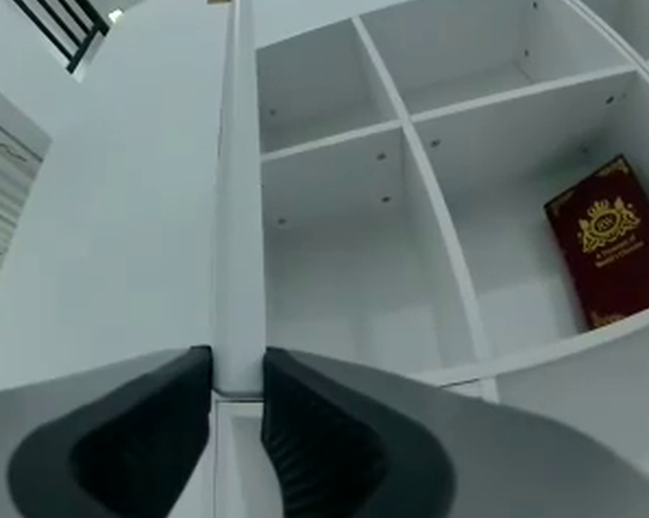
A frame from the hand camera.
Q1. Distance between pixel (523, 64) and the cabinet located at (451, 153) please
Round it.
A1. 18 inches

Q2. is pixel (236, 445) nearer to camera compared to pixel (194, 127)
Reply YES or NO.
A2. YES

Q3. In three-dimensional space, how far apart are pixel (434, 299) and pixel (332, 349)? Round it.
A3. 7 inches

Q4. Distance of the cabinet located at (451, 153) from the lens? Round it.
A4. 20 inches

